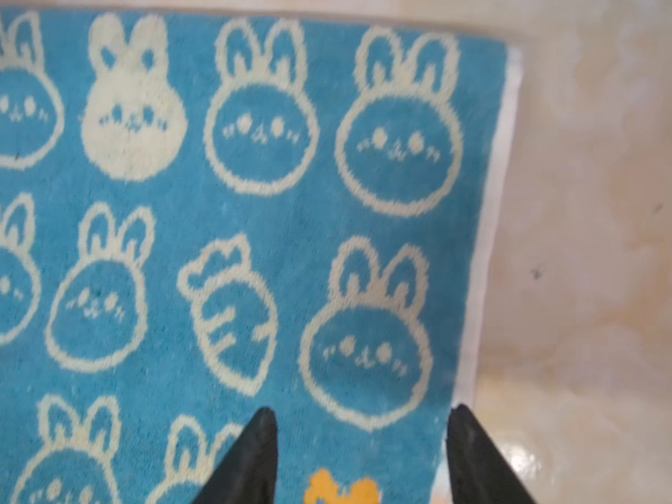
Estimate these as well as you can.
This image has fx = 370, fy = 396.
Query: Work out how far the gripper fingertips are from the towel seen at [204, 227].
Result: ~10.4 centimeters.
